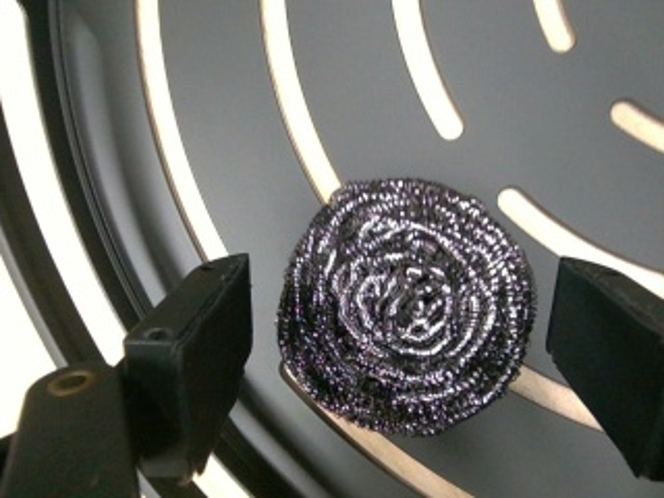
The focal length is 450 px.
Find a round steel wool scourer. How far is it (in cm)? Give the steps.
Position in the image: (405, 316)
Edge pixels: (366, 428), (446, 188)
Size in pixels = √((446 − 366)² + (428 − 188)²) = 253 px
Actual size ≈ 5.7 cm
Depth = focal length × actual size / size in pixels = 450 × 5.7 / 253 = 10.1 cm
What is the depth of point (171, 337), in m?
0.066
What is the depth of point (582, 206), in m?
0.131
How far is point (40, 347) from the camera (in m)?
0.145
